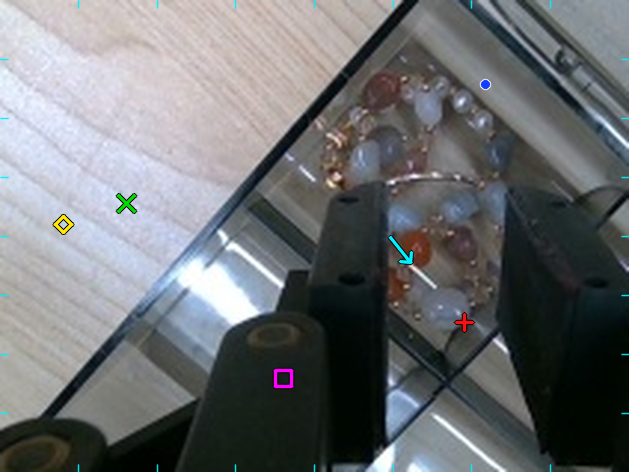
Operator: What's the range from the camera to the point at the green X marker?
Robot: about 17.3 cm
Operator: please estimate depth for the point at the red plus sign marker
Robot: about 16.7 cm
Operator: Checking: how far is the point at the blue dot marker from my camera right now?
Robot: about 15.5 cm
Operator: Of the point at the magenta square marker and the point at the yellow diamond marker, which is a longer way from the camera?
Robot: the point at the yellow diamond marker
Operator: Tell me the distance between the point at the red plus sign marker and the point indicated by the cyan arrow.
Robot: about 2.2 cm
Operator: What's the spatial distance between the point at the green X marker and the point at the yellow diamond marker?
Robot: about 1.7 cm
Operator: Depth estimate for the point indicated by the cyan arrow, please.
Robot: about 16.5 cm
